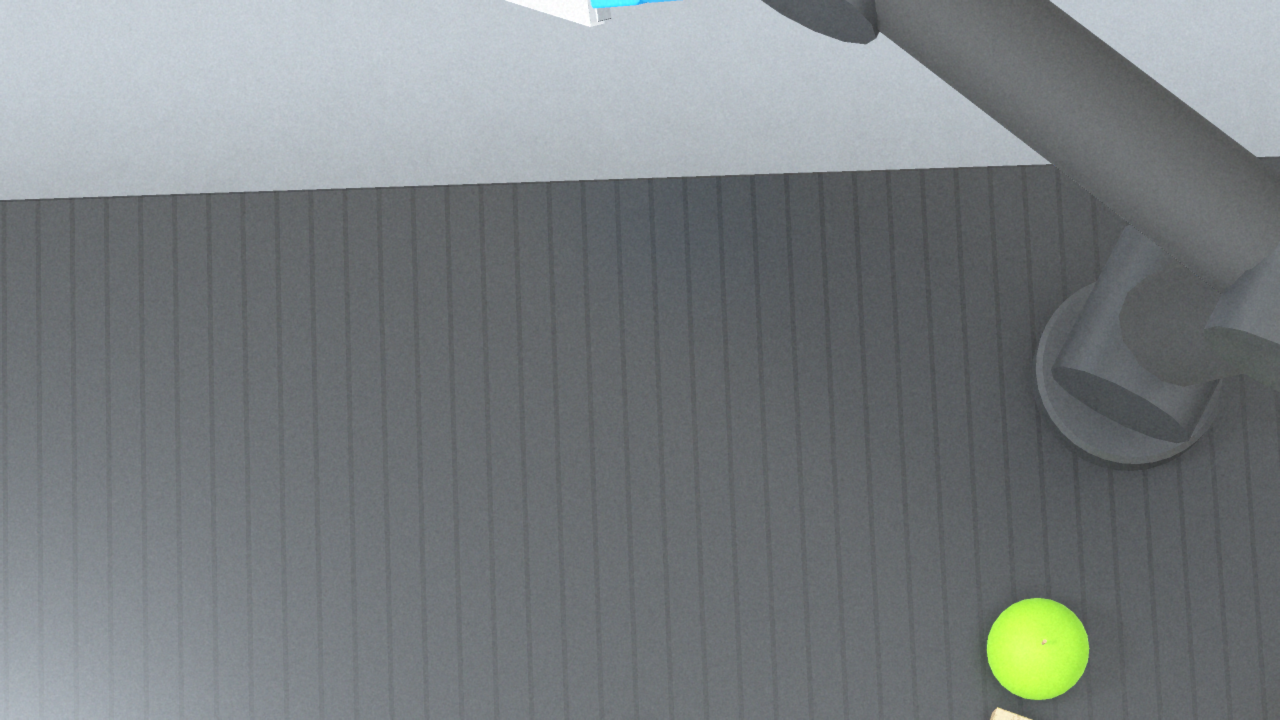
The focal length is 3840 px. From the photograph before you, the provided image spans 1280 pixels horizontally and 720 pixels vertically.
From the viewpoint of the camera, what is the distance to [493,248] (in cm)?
261.7

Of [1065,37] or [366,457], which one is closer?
[1065,37]

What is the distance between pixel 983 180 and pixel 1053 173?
0.159 feet

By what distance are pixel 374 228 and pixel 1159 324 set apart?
57.2cm

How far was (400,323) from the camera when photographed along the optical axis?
8.550ft

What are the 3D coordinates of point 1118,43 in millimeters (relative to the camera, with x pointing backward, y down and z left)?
(-3546, -292, -442)

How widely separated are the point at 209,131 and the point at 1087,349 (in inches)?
51.48

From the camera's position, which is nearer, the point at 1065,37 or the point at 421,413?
the point at 1065,37

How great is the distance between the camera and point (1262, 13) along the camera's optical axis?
11.657ft

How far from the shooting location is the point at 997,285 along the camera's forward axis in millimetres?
2615

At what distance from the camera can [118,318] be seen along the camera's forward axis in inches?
102.56

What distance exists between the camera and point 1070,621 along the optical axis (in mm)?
2517

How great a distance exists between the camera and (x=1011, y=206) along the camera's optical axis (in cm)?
262.6

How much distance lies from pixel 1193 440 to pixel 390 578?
544 millimetres

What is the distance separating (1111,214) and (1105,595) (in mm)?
263

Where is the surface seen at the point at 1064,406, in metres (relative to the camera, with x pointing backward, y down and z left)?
(-2.563, 0.031, -0.283)

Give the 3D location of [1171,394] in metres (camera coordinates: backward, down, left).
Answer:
(-2.407, 0.022, -0.333)

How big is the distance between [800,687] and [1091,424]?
26.1 cm

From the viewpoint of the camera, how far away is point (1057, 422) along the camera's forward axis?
2.564 metres

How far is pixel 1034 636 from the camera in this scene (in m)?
2.506
